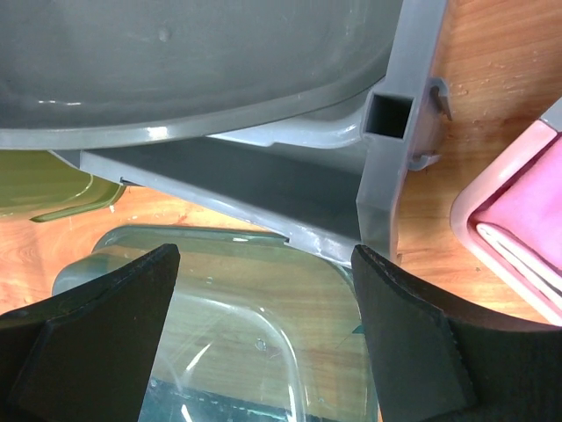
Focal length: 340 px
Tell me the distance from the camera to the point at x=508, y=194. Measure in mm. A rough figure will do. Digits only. 168
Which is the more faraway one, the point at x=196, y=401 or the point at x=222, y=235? point at x=196, y=401
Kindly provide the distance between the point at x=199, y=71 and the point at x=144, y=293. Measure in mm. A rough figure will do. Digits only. 136
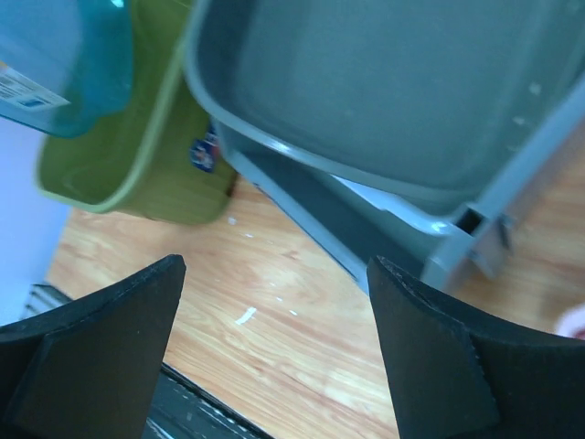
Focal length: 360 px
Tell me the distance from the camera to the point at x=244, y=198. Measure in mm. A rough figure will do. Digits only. 512
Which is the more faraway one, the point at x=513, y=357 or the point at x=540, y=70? point at x=540, y=70
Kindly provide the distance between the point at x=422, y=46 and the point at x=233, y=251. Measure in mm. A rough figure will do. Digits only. 337
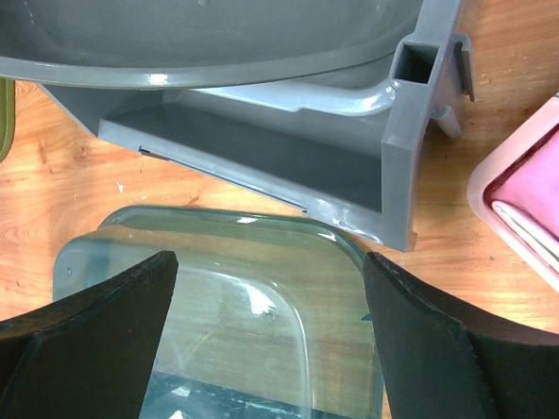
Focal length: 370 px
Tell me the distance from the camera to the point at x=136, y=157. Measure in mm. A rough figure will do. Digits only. 434
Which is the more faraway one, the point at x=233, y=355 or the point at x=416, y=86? point at x=233, y=355
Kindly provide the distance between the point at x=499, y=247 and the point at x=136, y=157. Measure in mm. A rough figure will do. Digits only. 382
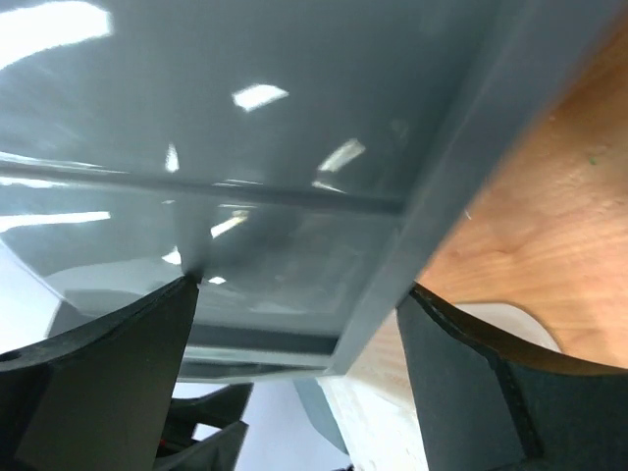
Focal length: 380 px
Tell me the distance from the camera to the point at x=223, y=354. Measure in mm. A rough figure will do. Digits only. 179
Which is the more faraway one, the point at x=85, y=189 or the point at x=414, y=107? point at x=85, y=189
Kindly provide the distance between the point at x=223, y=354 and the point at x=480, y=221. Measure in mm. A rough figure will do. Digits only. 212
